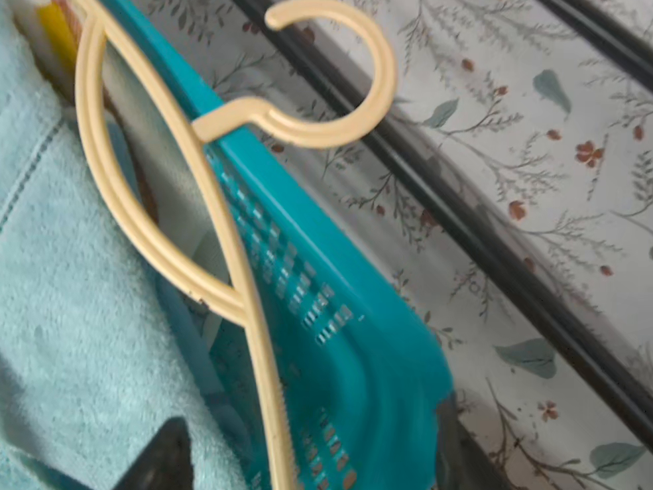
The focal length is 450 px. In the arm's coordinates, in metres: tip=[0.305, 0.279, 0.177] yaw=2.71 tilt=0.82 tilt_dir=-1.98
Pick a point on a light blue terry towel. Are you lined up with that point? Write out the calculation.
Light blue terry towel: pixel (52, 353)
Spot straight below the gripper: (323, 402)
Error right in the picture: about -0.092 m
Error up in the picture: about 0.019 m
Picture right, in the arm's axes = (cos(yaw), sin(yaw)) = (cos(2.71), sin(2.71)) = (-0.908, 0.418)
Picture up, in the arm's axes = (-sin(yaw), cos(yaw)) = (-0.418, -0.908)
Move = error right * picture right + error up * picture up = -0.092 * (-0.908, 0.418) + 0.019 * (-0.418, -0.908) = (0.076, -0.056) m
New position = tip + move = (0.305, 0.279) + (0.076, -0.056) = (0.381, 0.223) m
Distance to move = sqrt(0.076^2 + (-0.056)^2) = 0.094 m
Lined up (within 0.02 m)? 0.094 >= 0.02, so no
